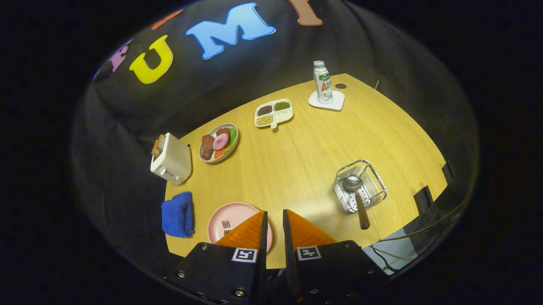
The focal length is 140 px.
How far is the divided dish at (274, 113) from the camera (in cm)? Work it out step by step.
Real size ≈ 16.5 cm
Edge pixels: (254, 120), (293, 109)
Size in pixels = sqrt((293 - 254)^2 + (120 - 109)^2) = 41 px
Depth = focal length * real size / size in pixels = 140 * 16.5 / 41 = 56.3 cm
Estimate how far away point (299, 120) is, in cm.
48.9
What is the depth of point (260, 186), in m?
0.376
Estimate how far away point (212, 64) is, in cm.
41.6
